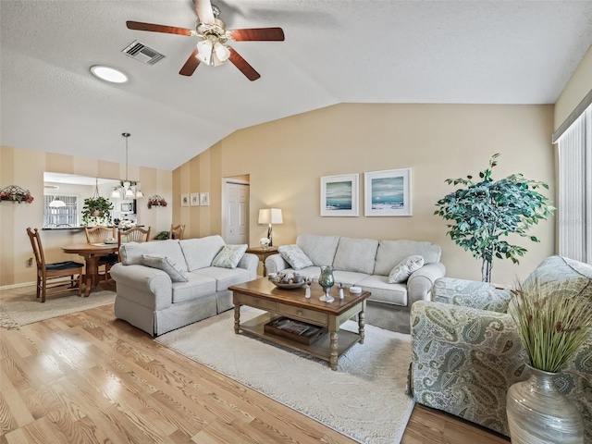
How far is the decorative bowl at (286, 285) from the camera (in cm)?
266.6
